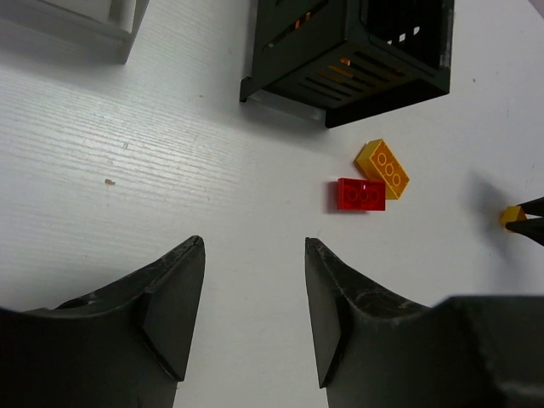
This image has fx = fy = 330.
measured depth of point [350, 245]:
0.36 m
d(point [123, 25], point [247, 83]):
0.10 m
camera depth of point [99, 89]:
0.24 m
